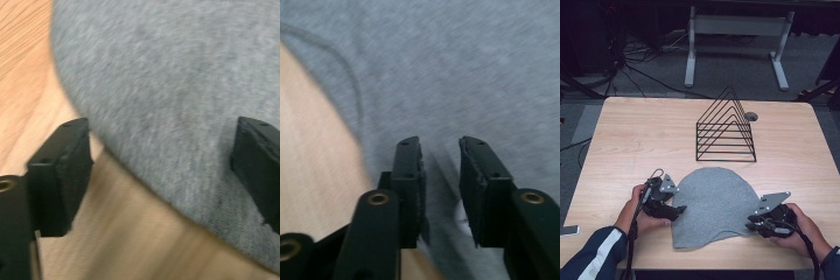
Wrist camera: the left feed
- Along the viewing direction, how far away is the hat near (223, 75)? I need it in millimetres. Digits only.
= 108
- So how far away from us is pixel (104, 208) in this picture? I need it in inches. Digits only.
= 4.0
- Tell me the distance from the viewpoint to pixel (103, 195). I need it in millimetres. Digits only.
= 104
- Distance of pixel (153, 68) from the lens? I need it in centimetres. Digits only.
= 12.2
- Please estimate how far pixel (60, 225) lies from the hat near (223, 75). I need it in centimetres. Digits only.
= 8.7
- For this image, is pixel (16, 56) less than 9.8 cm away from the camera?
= nope
